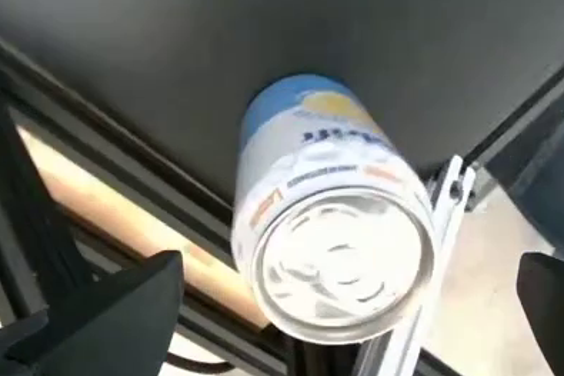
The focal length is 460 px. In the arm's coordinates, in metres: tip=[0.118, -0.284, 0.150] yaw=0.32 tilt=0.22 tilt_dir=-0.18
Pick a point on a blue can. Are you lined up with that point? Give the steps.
Blue can: pixel (326, 213)
Spot straight below the gripper: (333, 230)
Offset right in the image: about -0.002 m
Offset up in the image: about 0.006 m
Image right, in the arm's axes = (cos(yaw), sin(yaw)) = (cos(0.32), sin(0.32)) = (0.949, 0.315)
Image up, in the arm's axes = (-sin(yaw), cos(yaw)) = (-0.315, 0.949)
Move = offset right * image right + offset up * image up = -0.002 * (0.949, 0.315) + 0.006 * (-0.315, 0.949) = (-0.004, 0.005) m
Target = tip + move = (0.118, -0.284) + (-0.004, 0.005) = (0.114, -0.279) m
Length of the move = sqrt((-0.004)^2 + 0.005^2) = 0.006 m
Lined up (within 0.02 m)? 0.006 < 0.02, so yes
